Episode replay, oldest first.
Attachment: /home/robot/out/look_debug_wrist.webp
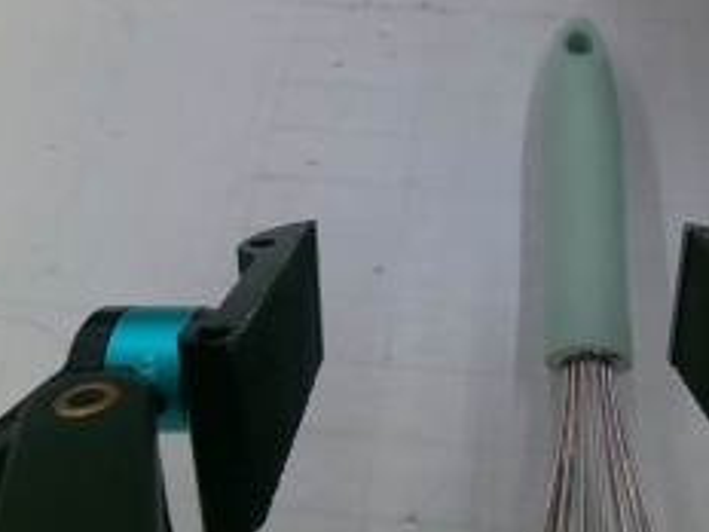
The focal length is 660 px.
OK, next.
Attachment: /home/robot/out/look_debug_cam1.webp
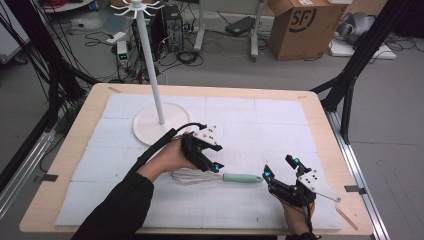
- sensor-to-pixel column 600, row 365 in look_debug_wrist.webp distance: 16.1 cm
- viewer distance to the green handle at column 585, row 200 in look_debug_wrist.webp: 17.6 cm
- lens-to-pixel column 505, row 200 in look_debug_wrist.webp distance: 20.1 cm
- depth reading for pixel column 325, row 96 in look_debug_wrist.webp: 22.6 cm
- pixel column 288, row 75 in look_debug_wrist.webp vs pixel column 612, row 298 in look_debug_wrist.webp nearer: pixel column 612, row 298 in look_debug_wrist.webp
